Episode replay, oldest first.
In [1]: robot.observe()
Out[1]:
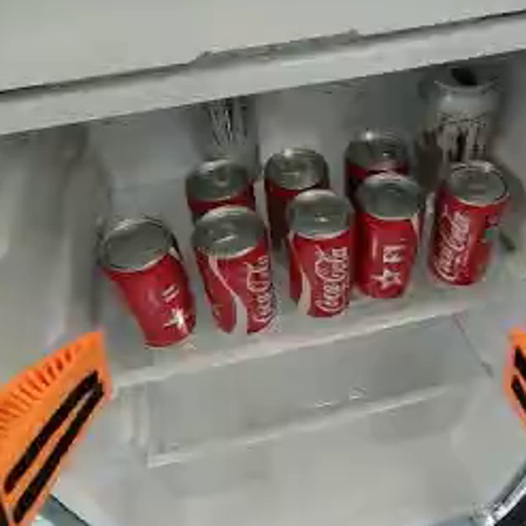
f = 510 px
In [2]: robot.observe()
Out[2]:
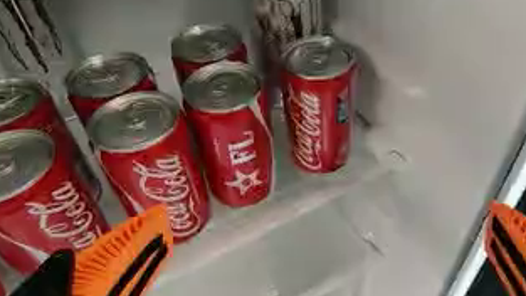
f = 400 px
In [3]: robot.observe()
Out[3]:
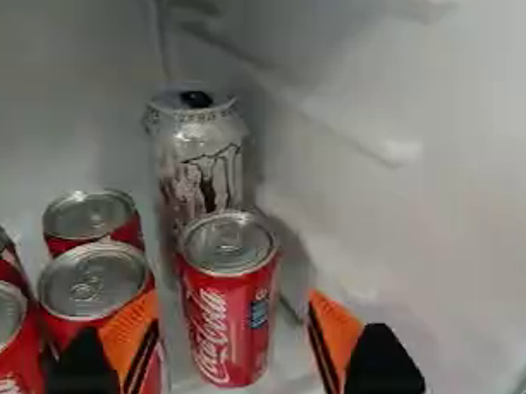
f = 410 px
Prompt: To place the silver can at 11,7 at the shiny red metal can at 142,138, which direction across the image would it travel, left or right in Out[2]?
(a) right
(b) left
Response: a

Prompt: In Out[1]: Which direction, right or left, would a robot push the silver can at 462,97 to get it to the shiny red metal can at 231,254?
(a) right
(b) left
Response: b

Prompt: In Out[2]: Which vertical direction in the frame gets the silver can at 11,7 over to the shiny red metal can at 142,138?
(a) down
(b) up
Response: a

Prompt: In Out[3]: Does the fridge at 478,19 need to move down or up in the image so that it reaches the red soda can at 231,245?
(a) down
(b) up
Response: a

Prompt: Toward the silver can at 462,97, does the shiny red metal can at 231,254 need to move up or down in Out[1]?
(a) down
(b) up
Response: b

